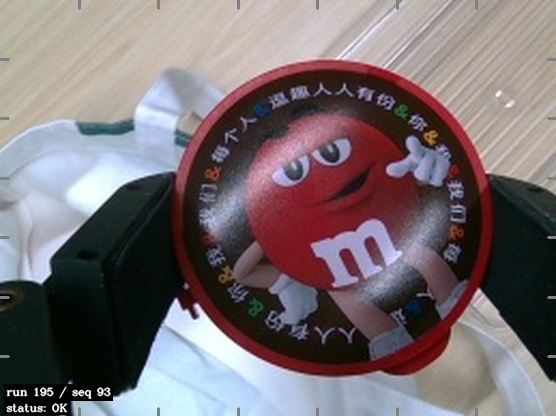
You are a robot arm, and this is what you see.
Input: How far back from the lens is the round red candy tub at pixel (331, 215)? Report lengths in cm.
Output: 9.1
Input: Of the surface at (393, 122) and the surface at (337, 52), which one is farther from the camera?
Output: surface at (337, 52)
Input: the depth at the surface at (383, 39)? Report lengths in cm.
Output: 32.2
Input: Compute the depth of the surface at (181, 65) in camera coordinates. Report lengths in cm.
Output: 34.2
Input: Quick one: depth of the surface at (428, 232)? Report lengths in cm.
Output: 9.1
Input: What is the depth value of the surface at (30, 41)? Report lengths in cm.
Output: 36.1
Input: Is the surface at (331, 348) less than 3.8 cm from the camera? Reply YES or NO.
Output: NO
